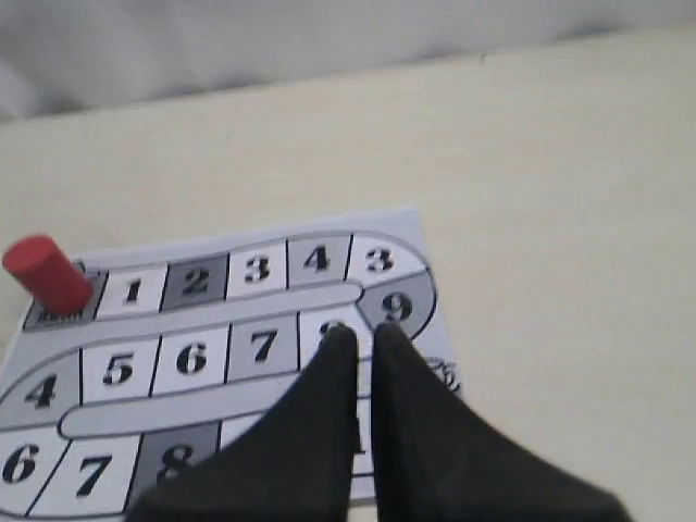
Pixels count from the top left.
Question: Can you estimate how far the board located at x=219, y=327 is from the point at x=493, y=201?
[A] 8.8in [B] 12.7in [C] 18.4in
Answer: [A]

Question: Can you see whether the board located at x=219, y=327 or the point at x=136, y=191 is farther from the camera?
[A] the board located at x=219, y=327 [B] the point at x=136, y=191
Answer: [B]

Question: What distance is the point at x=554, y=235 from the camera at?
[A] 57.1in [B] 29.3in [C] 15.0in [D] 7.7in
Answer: [C]

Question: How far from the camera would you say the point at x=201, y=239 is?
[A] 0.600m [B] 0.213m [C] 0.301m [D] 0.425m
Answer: [D]

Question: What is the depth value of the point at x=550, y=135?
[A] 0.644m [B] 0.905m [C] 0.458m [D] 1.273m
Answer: [C]

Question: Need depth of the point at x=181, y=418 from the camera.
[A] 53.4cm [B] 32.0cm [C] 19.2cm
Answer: [B]

